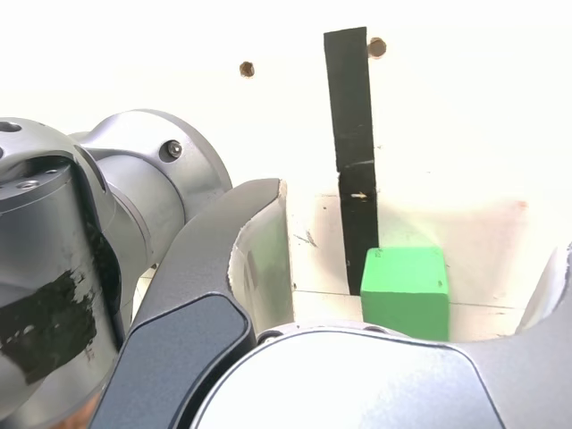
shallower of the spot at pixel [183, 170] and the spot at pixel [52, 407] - The spot at pixel [52, 407].
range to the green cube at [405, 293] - 0.161m.
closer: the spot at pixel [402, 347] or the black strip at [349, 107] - The spot at pixel [402, 347].
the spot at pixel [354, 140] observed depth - 0.176m.
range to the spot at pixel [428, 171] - 0.172m.
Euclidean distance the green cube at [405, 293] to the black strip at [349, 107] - 0.092m.
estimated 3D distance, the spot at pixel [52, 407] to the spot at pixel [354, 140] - 0.177m.
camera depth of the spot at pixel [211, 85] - 0.186m.
